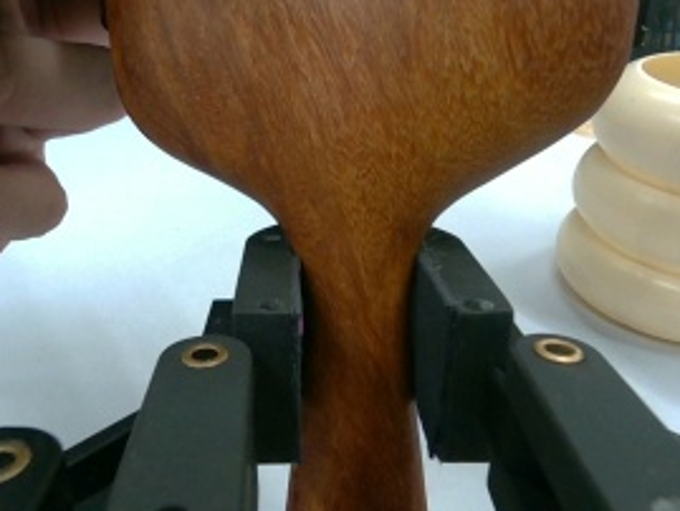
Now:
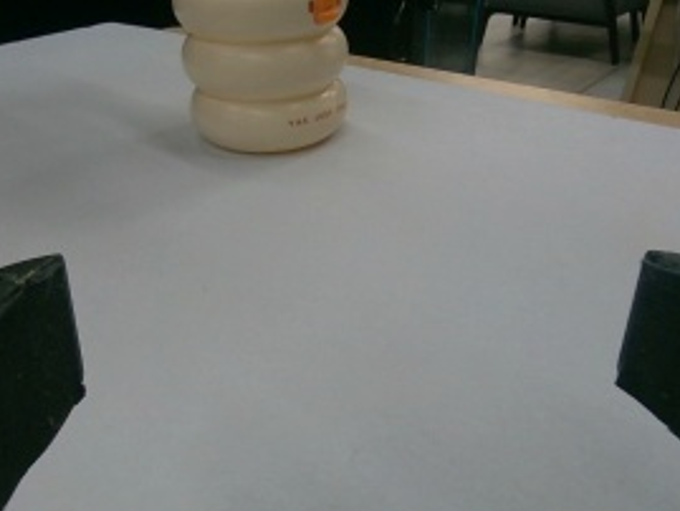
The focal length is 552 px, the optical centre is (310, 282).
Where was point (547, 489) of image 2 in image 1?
out of view
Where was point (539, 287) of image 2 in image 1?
out of view
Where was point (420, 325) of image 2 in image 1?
out of view
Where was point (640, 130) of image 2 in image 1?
out of view
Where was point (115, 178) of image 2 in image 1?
hidden
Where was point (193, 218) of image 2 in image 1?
hidden
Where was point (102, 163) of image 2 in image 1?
hidden
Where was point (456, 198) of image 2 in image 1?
out of view
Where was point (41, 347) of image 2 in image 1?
on the gripper
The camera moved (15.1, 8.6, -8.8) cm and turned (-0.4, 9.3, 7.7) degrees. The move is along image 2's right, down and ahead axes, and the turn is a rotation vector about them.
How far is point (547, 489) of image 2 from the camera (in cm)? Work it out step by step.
Same point in image 1: out of view, so can't triangulate
Depth: about 15.2 cm
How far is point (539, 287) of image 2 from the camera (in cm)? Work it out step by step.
Same point in image 1: out of view, so can't triangulate
Depth: about 22.5 cm
